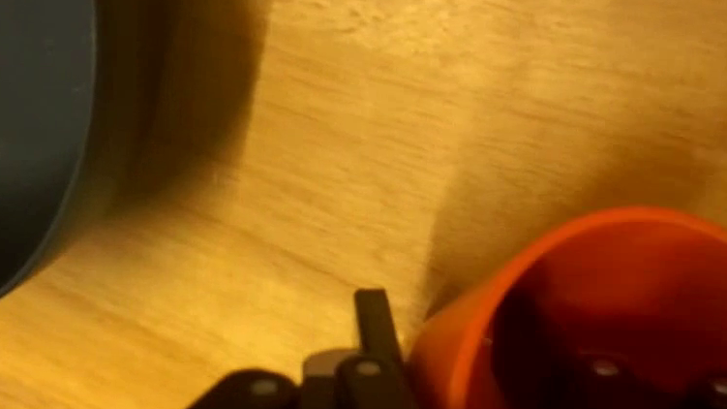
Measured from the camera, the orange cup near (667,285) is sixteen centimetres away.
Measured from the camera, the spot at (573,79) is nineteen centimetres away.
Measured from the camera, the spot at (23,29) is twenty-four centimetres away.
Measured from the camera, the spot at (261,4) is twenty-one centimetres away.
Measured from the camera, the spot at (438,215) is twenty-one centimetres away.
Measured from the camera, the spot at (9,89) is twenty-four centimetres away.
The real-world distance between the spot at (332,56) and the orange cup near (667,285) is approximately eleven centimetres.
